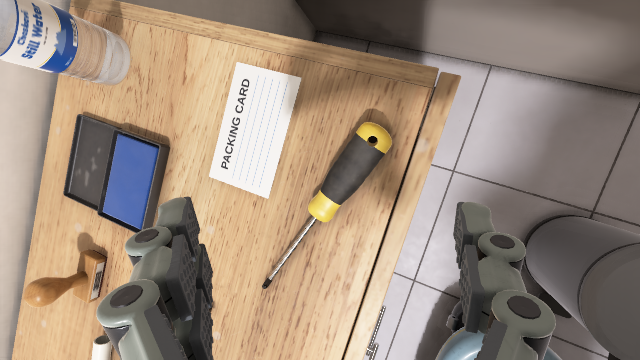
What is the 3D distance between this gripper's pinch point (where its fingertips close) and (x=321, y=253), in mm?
169

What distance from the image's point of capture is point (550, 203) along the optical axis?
0.927 metres

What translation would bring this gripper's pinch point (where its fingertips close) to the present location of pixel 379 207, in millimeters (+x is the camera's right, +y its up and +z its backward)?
(53, -3, -142)

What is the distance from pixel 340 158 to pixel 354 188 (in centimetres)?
2.9

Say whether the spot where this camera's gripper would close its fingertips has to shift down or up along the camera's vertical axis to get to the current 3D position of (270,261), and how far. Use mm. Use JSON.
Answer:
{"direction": "down", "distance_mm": 64}

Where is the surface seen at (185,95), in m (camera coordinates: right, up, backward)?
(-0.152, 0.096, -0.344)

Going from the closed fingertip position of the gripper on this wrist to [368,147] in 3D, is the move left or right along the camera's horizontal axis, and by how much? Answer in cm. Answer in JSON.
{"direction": "right", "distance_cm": 3.7}

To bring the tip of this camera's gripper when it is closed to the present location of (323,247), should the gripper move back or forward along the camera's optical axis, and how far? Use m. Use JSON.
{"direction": "forward", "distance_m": 0.160}

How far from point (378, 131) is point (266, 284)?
0.600 ft

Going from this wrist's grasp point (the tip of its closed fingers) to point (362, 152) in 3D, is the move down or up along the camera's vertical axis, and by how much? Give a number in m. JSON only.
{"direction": "up", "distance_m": 0.046}

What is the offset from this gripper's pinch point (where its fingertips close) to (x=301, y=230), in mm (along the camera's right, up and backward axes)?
(-22, -29, -166)

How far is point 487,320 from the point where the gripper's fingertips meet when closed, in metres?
0.073

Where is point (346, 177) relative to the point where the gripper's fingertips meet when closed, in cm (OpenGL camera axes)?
(2.0, 2.5, -12.0)

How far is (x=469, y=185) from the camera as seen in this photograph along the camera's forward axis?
99.1 centimetres

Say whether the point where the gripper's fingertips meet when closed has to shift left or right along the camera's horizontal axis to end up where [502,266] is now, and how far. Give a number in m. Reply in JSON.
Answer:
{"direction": "right", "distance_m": 0.057}

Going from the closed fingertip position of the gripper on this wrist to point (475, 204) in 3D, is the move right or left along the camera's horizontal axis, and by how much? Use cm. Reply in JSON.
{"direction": "right", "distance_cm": 6.5}

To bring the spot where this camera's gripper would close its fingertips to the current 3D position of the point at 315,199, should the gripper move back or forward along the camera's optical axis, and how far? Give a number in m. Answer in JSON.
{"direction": "forward", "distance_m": 0.137}

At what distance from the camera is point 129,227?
361 mm

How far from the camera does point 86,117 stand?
37.8 cm

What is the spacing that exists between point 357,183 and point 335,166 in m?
0.024
